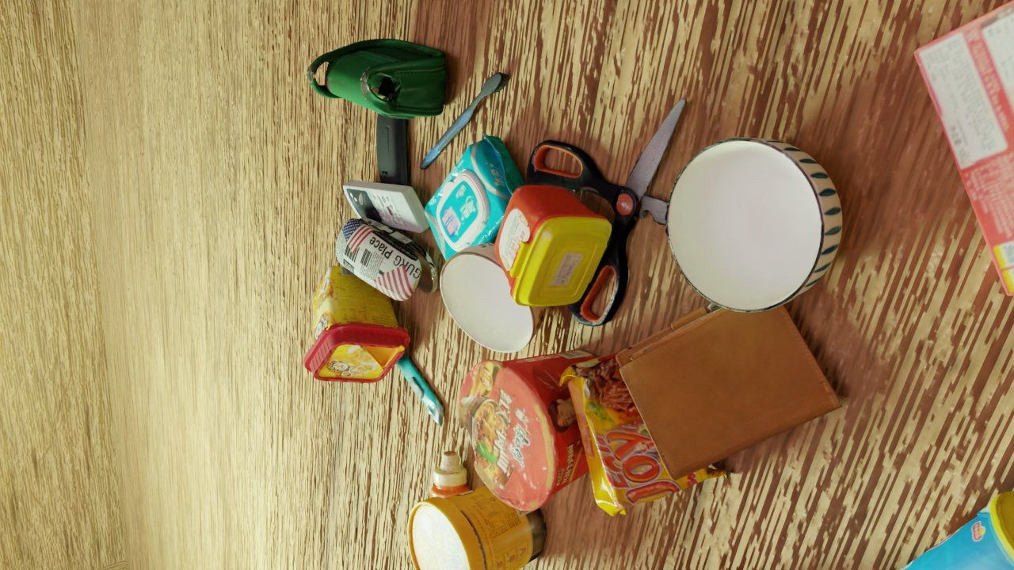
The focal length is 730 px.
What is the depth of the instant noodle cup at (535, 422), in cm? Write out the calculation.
Endpoints: (526, 357), (526, 512)
Actual size ≈ 14.3 cm
Size in pixels = 512 − 357 = 155 px
Distance from the camera = focal length × actual size ÷ size in pixels = 730 × 14.3 ÷ 155 = 67.3 cm
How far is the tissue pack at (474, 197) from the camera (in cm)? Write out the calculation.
Endpoints: (510, 152), (439, 248)
Actual size ≈ 12.3 cm
Size in pixels = √((510 − 439)² + (248 − 152)²) = 119 px
Distance from the camera = focal length × actual size ÷ size in pixels = 730 × 12.3 ÷ 119 = 75.5 cm
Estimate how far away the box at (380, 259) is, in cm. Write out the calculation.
Endpoints: (341, 228), (435, 290)
Actual size ≈ 13.7 cm
Size in pixels = √((435 − 341)² + (290 − 228)²) = 113 px
Distance from the camera = focal length × actual size ÷ size in pixels = 730 × 13.7 ÷ 113 = 88.5 cm
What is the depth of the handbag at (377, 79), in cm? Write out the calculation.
Endpoints: (308, 68), (445, 85)
Actual size ≈ 15.0 cm
Size in pixels = √((445 − 308)² + (85 − 68)²) = 138 px
Distance from the camera = focal length × actual size ÷ size in pixels = 730 × 15.0 ÷ 138 = 79.3 cm
